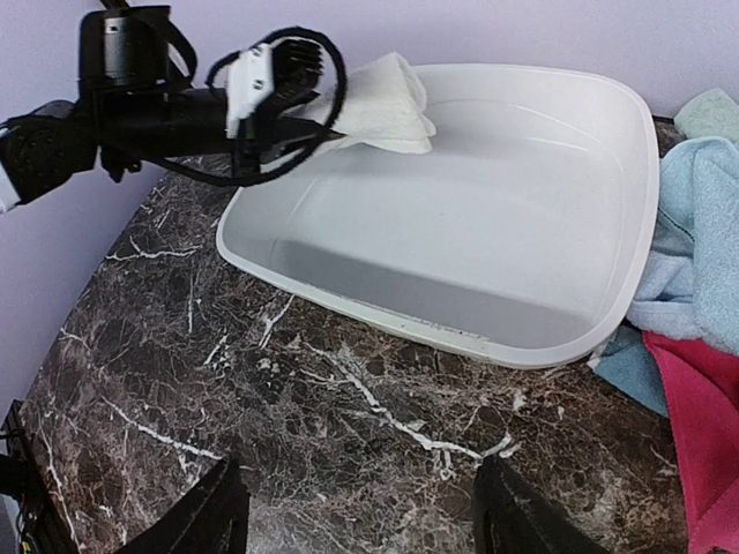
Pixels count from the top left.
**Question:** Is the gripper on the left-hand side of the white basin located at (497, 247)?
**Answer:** yes

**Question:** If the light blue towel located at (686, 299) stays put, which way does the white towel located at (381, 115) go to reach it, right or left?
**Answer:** right

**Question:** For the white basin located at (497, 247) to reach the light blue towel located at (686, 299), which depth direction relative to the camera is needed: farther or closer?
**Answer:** closer

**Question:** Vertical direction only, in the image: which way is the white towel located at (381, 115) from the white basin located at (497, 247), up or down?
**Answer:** up

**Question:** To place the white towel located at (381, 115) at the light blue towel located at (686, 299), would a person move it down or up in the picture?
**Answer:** down

